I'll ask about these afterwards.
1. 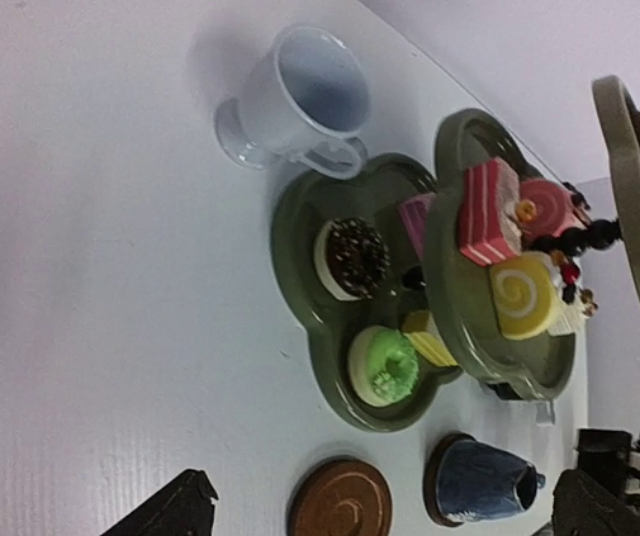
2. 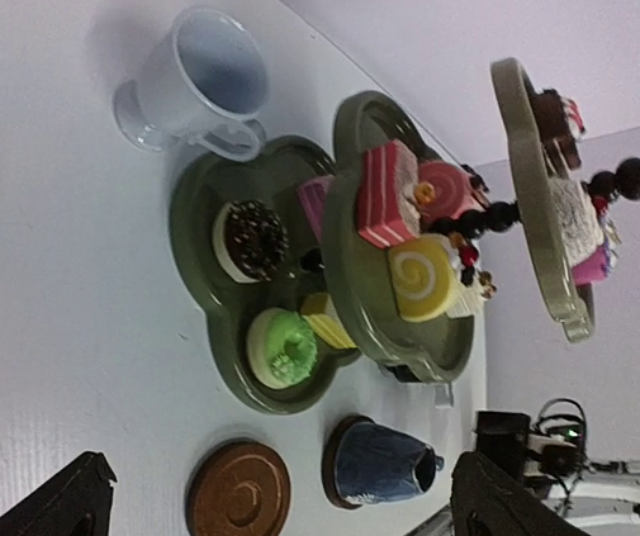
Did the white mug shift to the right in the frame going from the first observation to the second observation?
No.
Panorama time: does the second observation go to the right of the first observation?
Yes.
